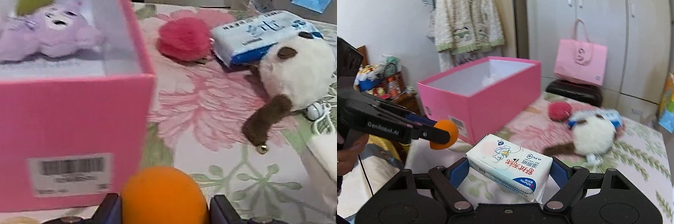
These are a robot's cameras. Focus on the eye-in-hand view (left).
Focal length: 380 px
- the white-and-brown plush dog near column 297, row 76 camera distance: 33.9 centimeters
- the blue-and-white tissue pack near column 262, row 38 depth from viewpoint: 39.0 centimeters
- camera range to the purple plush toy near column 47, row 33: 34.6 centimeters
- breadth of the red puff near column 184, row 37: 5.3 centimeters
